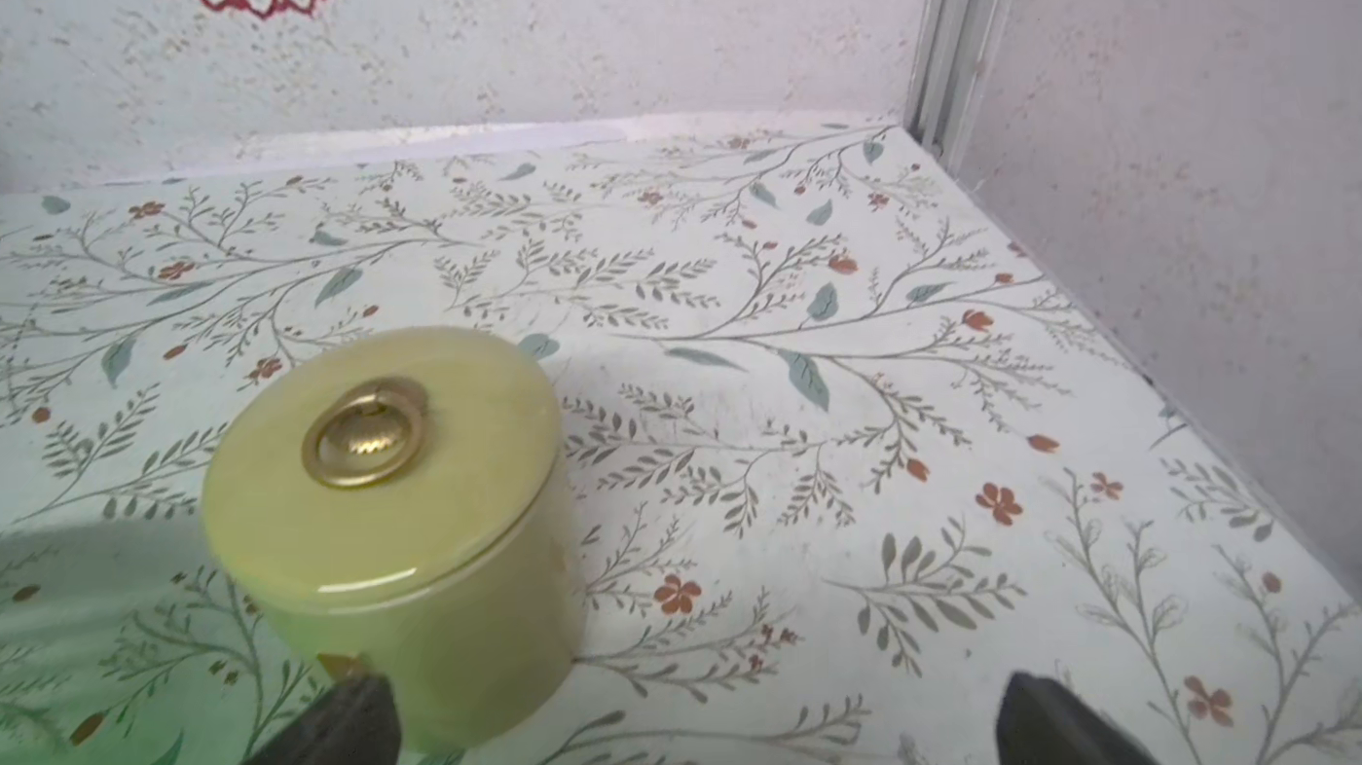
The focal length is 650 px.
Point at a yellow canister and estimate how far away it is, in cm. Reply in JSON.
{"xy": [396, 522], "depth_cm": 13.9}
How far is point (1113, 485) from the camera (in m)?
0.26
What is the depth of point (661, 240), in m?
0.38
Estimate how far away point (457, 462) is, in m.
0.15
